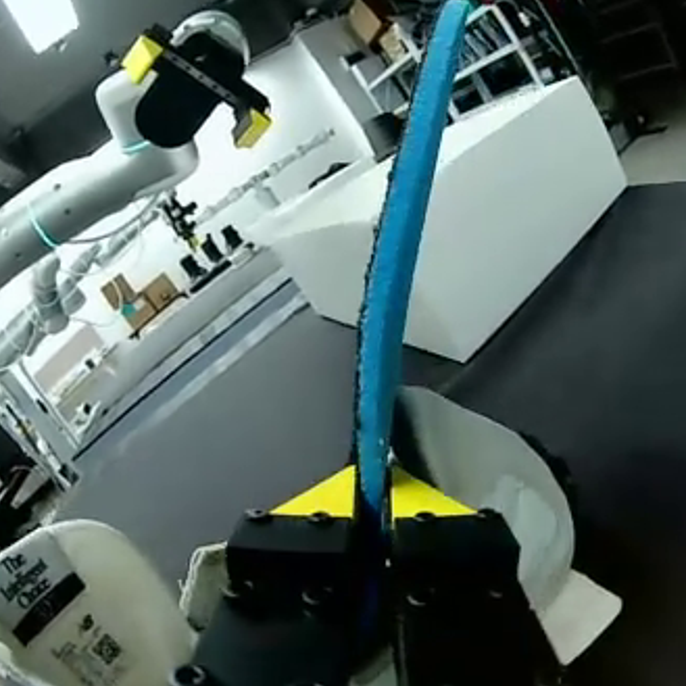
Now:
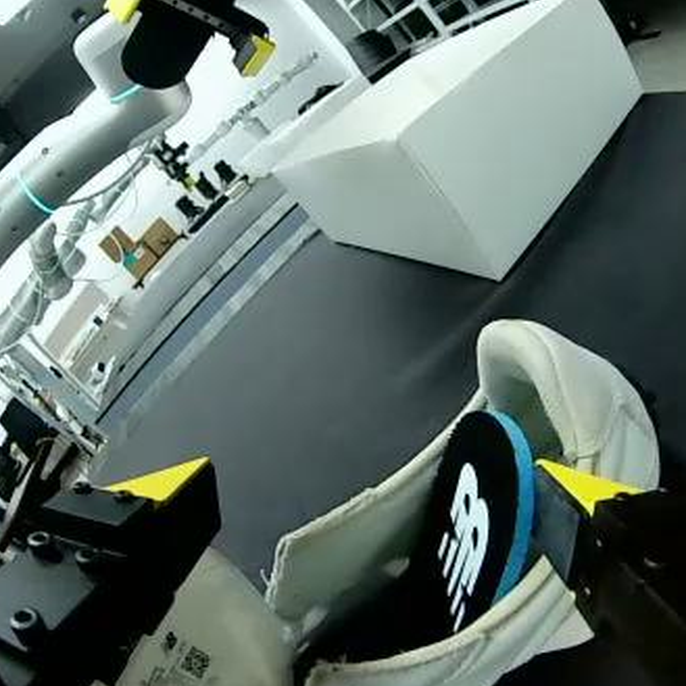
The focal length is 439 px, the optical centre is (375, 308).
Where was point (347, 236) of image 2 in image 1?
[330, 311]
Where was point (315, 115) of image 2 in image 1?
[321, 190]
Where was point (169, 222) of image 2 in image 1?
[172, 278]
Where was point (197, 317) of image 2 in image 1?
[183, 374]
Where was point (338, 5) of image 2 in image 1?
[359, 84]
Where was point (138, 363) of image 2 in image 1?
[121, 410]
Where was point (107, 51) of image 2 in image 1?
[123, 103]
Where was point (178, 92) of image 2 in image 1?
[186, 153]
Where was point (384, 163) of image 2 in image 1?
[362, 239]
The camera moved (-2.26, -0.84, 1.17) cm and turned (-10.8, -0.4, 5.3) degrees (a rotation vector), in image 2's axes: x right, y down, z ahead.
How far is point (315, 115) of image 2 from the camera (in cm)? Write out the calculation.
Match in image 1: (321, 190)
Lens distortion: too large to triangulate
Depth by eye ~ 124.4 cm
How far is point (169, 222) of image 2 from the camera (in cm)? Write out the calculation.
Match in image 1: (172, 278)
Lens distortion: too large to triangulate
Depth by eye ~ 392.7 cm
